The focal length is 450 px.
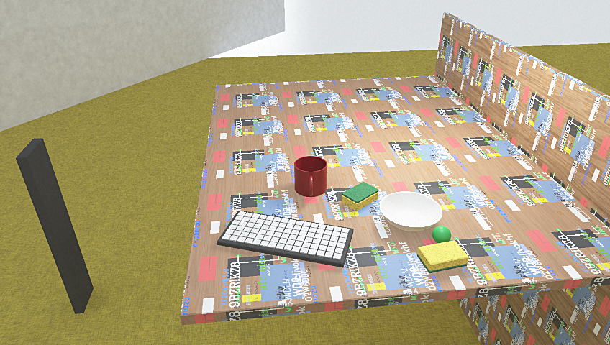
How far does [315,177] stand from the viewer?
3.923 feet

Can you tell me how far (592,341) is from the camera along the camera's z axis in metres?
1.182

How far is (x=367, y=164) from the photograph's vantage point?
1381mm

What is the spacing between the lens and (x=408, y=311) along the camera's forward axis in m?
1.961

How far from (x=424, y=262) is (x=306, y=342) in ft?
3.311

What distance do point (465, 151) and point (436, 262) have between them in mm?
605

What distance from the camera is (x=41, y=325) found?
190.4 centimetres

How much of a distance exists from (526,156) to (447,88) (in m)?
0.628

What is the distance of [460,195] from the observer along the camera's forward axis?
48.48 inches

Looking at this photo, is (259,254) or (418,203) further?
(418,203)

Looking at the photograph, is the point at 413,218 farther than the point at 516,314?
No

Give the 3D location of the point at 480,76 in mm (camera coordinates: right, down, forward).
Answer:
(658, -359, 1677)

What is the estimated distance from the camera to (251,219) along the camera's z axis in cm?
111.2

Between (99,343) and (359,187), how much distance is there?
4.372ft

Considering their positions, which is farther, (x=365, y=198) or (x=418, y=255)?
(x=365, y=198)

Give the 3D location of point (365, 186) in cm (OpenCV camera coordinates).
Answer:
(16.3, 3.8, 121.3)

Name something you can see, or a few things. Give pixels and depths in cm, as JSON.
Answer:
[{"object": "sponge", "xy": [442, 256], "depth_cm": 97.5}, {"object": "ball", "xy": [441, 234], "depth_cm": 102.9}, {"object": "mug", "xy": [310, 180], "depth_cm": 117.3}]

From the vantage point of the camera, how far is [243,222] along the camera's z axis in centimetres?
110.2
